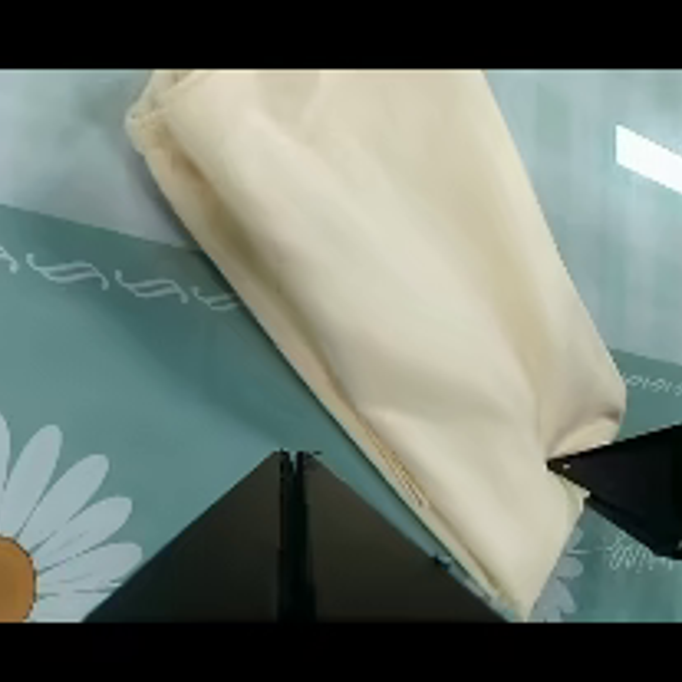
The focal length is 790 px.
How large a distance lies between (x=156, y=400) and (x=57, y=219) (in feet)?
0.25

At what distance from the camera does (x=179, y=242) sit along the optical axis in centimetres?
32.0

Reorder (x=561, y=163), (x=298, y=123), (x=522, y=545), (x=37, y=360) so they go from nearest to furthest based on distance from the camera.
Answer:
(x=37, y=360)
(x=298, y=123)
(x=522, y=545)
(x=561, y=163)

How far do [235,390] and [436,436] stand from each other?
115 mm

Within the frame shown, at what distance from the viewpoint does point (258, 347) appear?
0.34 metres

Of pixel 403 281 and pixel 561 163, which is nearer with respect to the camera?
pixel 403 281

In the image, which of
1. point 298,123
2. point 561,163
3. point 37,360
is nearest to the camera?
point 37,360

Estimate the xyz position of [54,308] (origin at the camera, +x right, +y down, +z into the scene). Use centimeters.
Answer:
(-10.3, -1.2, 28.1)

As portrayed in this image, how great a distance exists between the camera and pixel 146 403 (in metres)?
0.30

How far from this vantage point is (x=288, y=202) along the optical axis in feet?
1.10

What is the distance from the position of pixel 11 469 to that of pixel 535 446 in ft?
0.94

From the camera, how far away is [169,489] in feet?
1.00

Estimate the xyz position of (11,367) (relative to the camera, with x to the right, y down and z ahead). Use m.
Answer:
(-0.113, 0.009, 0.268)

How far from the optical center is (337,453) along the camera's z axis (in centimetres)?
36.8

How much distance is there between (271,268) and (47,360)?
0.10 meters

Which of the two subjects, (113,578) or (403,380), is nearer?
(113,578)

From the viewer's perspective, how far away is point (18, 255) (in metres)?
0.27

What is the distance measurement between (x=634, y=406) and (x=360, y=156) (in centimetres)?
29.8

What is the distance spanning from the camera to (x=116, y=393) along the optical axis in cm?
29.4

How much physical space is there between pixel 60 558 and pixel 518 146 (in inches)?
13.98

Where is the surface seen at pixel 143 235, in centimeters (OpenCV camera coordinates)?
(-7.8, -4.1, 30.9)

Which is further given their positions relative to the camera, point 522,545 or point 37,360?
point 522,545

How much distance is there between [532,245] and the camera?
453 millimetres
